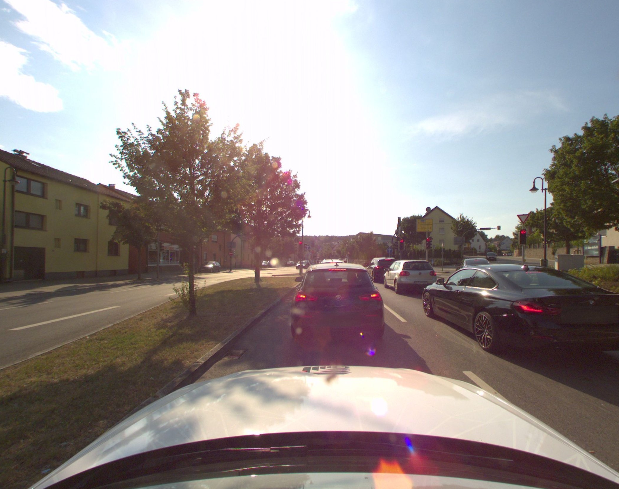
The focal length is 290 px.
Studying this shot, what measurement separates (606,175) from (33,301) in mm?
25575

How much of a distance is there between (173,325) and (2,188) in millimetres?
20582

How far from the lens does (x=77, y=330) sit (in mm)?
6481

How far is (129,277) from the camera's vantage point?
87.3ft

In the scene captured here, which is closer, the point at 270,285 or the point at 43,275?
the point at 270,285

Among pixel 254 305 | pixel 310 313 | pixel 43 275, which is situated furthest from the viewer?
pixel 43 275

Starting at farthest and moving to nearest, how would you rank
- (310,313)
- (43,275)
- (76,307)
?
1. (43,275)
2. (76,307)
3. (310,313)

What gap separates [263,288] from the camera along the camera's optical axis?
14390 mm

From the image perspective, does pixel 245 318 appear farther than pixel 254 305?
No

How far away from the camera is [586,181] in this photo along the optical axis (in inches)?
461

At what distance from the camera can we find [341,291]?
484 centimetres

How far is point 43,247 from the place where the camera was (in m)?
20.5

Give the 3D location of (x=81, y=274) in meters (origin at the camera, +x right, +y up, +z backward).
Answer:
(-18.08, -2.36, -23.68)

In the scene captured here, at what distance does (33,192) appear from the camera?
67.9ft

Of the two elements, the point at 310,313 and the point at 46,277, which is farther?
the point at 46,277

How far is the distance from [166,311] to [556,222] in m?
28.7

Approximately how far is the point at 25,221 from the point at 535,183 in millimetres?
33505

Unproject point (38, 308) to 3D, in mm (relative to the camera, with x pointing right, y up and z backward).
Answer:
(-9062, -2130, -10029)

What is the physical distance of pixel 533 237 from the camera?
62404 millimetres

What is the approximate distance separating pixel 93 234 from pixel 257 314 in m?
24.1

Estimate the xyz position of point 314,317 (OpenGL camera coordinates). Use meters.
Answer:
(0.10, -1.25, -4.95)

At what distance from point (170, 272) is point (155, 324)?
31.9 metres

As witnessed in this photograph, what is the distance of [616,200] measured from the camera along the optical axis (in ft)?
45.4
